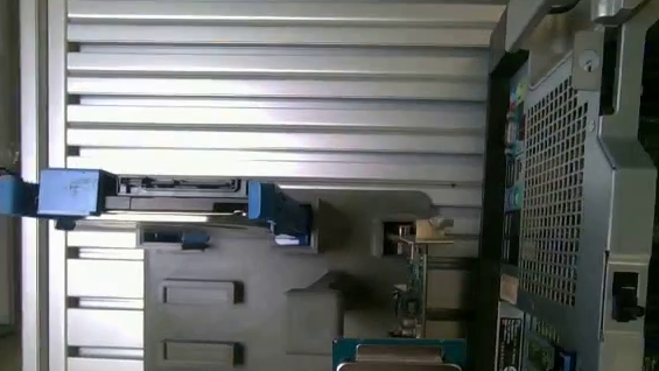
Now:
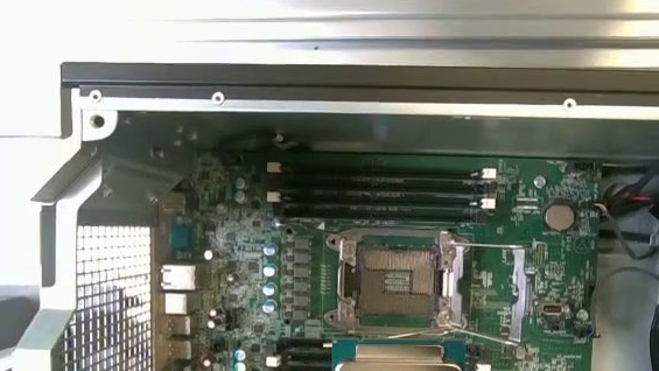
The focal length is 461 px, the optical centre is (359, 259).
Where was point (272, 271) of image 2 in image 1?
hidden
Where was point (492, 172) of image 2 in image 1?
out of view
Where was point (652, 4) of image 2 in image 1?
out of view
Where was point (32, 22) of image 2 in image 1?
out of view
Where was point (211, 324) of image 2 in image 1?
hidden
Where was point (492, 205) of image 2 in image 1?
out of view
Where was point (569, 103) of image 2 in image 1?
out of view
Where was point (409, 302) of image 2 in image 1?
out of view
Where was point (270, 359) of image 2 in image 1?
hidden
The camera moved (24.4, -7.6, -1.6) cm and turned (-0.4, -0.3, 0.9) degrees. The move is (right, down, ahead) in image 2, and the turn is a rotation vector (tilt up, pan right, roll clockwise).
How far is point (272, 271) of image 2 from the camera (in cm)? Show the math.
Match in image 1: hidden, so can't triangulate
Estimated depth ≈ 33.3 cm
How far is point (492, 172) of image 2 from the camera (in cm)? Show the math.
Match in image 1: out of view, so can't triangulate
Estimated depth ≈ 31.1 cm
